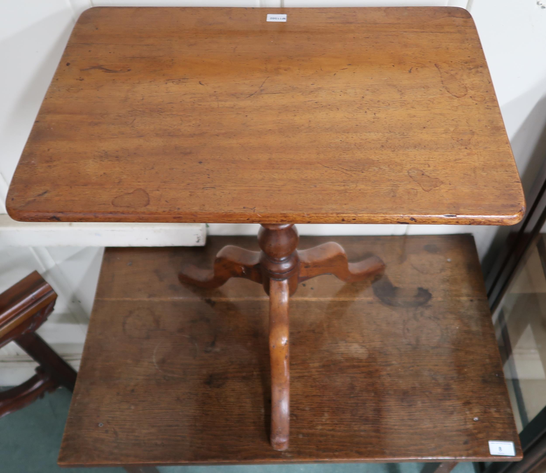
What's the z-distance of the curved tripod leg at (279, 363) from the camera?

1384 millimeters.

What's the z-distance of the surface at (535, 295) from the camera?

1558 millimeters.

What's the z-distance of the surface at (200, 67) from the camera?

1212 millimeters.

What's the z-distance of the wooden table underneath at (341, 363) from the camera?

1481 millimeters.

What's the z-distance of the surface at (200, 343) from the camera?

1518 millimeters.

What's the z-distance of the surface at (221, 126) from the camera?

1145 millimeters.

